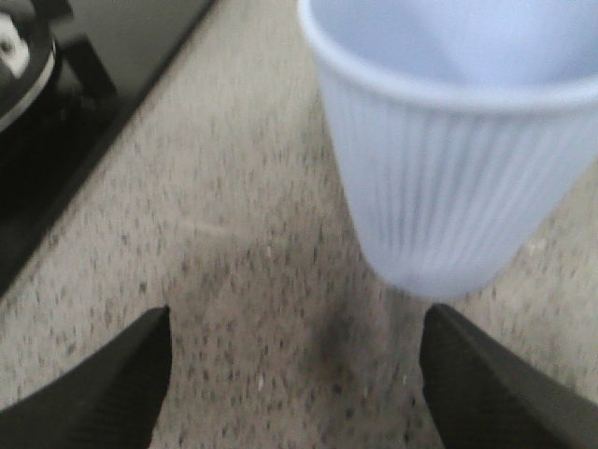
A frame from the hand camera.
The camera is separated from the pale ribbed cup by 4 inches.
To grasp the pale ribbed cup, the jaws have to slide right.
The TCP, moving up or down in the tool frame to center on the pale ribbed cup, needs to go 2 inches up.
